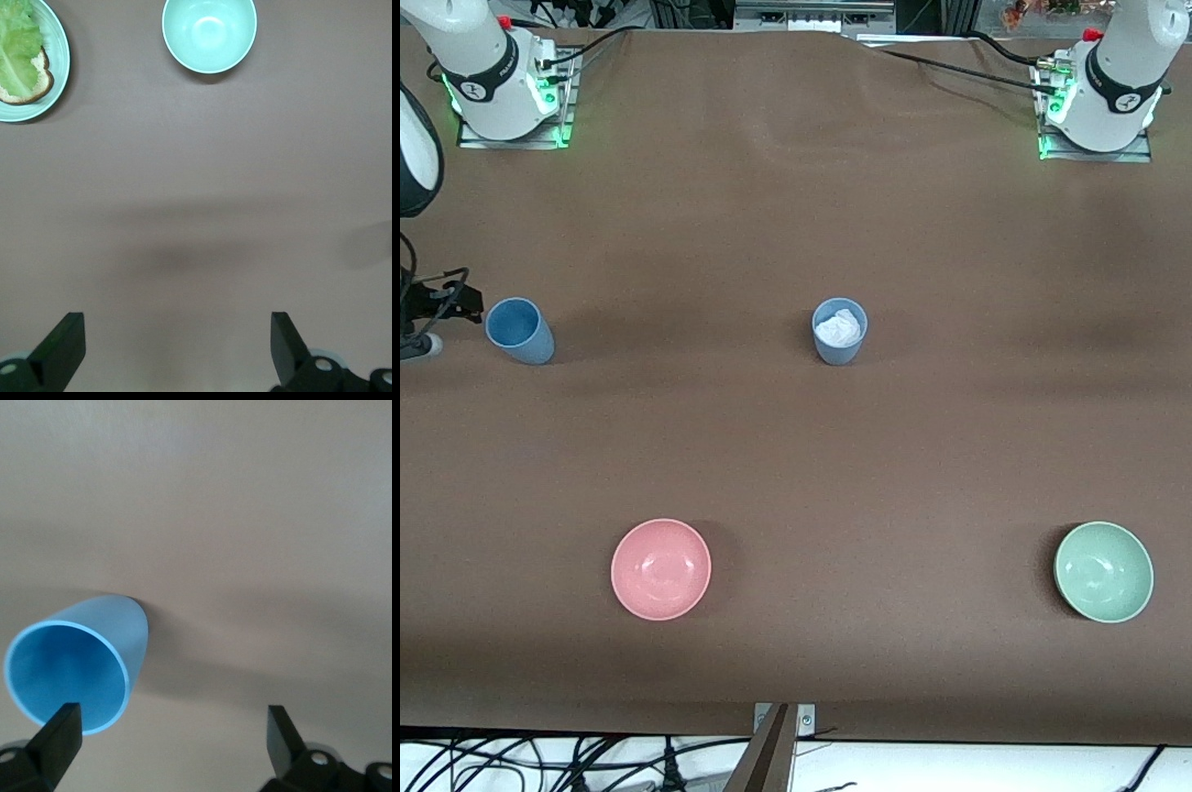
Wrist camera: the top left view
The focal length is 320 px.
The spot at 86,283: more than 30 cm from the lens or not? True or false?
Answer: true
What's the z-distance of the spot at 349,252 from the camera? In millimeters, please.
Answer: 574 mm
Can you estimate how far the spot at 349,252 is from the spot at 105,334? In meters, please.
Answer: 0.482 m
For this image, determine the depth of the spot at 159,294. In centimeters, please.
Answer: 58.1 cm
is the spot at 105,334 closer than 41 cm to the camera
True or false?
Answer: false
